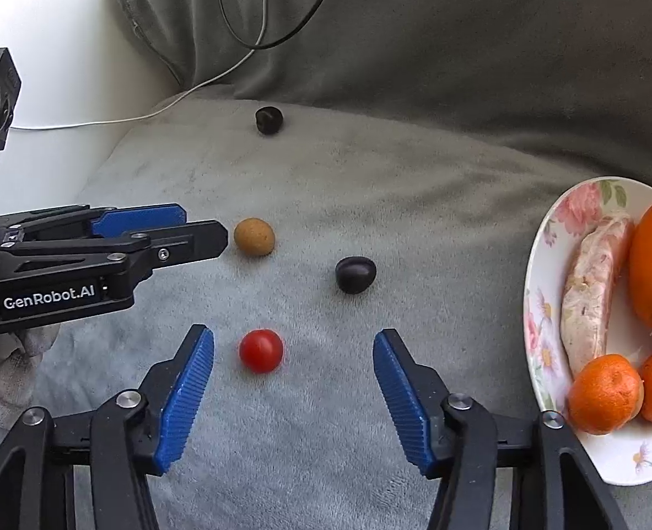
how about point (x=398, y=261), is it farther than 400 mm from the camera no
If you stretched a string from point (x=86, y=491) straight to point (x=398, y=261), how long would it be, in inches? Close to 10.9 in.
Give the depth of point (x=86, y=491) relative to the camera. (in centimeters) Around 16.1 cm.
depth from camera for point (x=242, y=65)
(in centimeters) Point (x=242, y=65) sits about 31.9 cm away.
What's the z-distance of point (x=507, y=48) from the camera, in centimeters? Depth: 17.7 cm.
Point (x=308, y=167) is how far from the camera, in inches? I'd estimate 9.8 in.
